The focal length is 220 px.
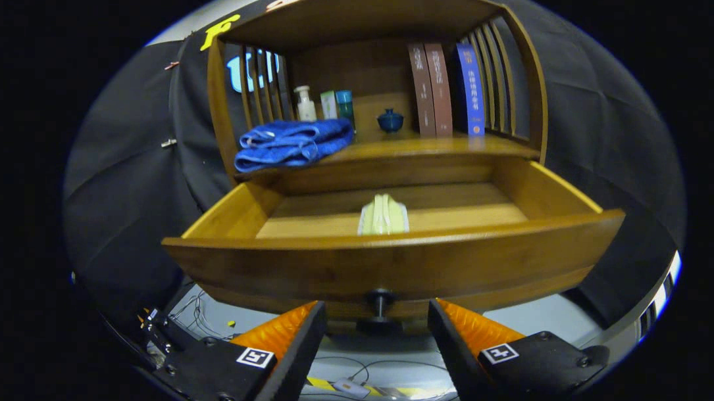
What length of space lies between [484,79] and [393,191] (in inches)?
15.21

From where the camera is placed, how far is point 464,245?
0.117 m

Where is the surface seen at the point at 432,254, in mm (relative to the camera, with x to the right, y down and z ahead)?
(47, 38, 124)

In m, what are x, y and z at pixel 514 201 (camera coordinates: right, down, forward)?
(0.289, -0.005, 0.320)

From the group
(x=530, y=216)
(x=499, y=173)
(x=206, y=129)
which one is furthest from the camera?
(x=206, y=129)

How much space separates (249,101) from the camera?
373mm

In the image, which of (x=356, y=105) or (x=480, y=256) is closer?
(x=480, y=256)

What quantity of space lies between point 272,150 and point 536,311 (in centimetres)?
65.8

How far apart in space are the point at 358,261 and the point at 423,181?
34.3cm

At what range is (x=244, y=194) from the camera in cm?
34.6

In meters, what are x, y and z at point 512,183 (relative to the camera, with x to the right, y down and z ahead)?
(0.286, -0.043, 0.323)

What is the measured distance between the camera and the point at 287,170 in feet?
1.068

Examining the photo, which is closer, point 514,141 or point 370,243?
point 370,243

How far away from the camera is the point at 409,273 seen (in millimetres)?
134

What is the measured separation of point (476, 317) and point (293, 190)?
1.534ft

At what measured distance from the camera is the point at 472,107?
37.3cm

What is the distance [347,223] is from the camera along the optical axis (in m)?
0.359

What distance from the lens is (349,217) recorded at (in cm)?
37.6

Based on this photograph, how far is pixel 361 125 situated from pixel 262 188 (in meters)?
0.364

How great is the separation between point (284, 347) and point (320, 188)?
423 millimetres

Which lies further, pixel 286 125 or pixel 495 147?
pixel 286 125

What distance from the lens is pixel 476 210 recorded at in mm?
332

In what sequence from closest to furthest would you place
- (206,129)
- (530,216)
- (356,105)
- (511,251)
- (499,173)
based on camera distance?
(511,251)
(530,216)
(499,173)
(356,105)
(206,129)
